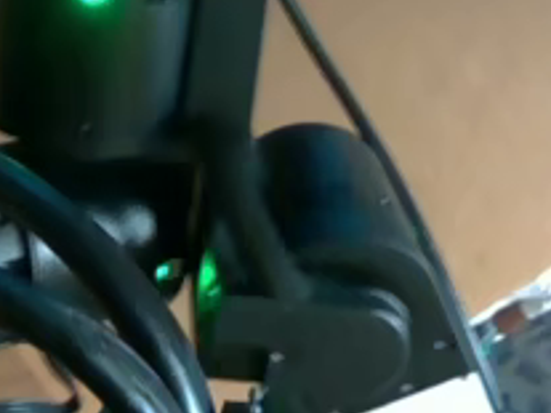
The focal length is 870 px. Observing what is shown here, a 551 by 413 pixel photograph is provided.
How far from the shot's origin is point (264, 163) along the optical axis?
0.832 feet

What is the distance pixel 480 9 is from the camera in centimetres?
84.6

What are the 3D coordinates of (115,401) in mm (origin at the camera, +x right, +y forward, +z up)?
(-15, 80, -18)

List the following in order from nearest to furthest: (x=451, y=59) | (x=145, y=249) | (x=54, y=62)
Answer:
(x=54, y=62)
(x=145, y=249)
(x=451, y=59)

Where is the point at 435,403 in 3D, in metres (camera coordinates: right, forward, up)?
(0.047, 0.269, -0.058)

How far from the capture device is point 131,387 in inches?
3.13

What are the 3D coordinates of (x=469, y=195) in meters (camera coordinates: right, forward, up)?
(0.191, 0.881, 0.012)

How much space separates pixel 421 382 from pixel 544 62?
65.7 centimetres

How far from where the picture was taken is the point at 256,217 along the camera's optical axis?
0.227m

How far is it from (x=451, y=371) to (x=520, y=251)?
0.649m

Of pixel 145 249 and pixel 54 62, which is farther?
pixel 145 249

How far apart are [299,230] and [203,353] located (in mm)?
41

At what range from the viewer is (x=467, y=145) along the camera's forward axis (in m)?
0.874

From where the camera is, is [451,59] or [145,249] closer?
[145,249]

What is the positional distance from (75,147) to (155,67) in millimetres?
28

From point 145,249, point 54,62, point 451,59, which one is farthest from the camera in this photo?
point 451,59

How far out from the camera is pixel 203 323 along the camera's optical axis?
22.7 centimetres

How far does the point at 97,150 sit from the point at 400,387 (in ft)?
0.361

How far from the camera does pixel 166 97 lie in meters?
0.212

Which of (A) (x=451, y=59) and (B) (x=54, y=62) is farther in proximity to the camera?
(A) (x=451, y=59)

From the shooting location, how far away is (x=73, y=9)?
18.9 centimetres

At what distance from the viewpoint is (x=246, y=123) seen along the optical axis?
225mm

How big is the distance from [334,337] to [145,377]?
15.3 cm
